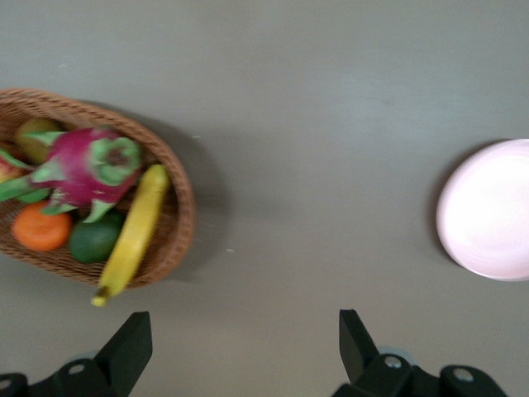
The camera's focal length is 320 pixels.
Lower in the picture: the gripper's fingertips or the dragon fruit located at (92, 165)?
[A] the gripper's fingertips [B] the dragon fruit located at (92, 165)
[A] the gripper's fingertips

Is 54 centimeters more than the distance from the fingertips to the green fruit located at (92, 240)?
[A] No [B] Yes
[B] Yes

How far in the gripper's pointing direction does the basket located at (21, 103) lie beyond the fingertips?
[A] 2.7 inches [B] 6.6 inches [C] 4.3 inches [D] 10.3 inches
[D] 10.3 inches

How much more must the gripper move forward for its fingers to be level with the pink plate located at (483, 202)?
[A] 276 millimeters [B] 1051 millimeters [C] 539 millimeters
[A] 276 millimeters

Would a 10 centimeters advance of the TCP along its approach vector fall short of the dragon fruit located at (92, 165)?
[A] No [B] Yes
[B] Yes

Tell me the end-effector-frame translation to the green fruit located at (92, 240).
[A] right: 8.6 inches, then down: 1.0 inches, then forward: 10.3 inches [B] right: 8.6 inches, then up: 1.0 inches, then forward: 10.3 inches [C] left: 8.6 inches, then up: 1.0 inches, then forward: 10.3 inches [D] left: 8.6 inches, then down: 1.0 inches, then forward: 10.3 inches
[D] left: 8.6 inches, then down: 1.0 inches, then forward: 10.3 inches

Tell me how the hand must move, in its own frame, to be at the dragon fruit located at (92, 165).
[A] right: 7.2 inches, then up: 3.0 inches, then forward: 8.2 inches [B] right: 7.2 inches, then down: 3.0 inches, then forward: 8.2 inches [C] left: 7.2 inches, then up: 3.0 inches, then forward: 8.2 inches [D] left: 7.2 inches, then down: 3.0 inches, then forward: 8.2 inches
[C] left: 7.2 inches, then up: 3.0 inches, then forward: 8.2 inches

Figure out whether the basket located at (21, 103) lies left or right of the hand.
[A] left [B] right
[A] left

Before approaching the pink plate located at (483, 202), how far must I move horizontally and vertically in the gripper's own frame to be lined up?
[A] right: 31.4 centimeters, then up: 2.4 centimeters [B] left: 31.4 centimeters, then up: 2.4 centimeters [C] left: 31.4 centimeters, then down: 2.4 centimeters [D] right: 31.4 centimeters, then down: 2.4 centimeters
[A] right: 31.4 centimeters, then up: 2.4 centimeters

